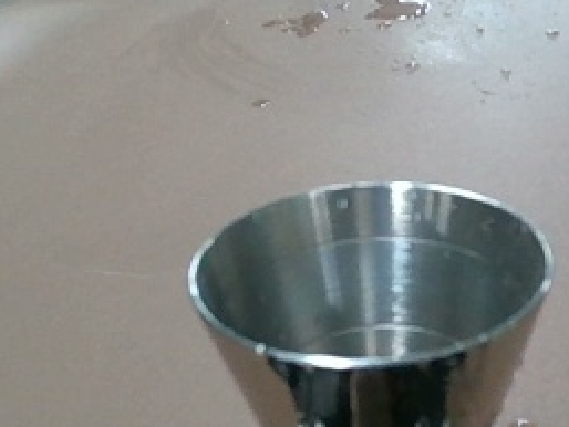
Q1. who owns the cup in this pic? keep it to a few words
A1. Can't tell from a photo

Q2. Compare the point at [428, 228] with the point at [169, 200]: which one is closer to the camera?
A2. the point at [428, 228]

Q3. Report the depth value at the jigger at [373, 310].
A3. 13.8 cm

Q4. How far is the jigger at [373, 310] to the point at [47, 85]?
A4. 50.0 cm

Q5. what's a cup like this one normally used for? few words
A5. Holding or measuring liquids

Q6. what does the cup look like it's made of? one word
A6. Metal

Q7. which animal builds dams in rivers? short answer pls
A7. The beaver

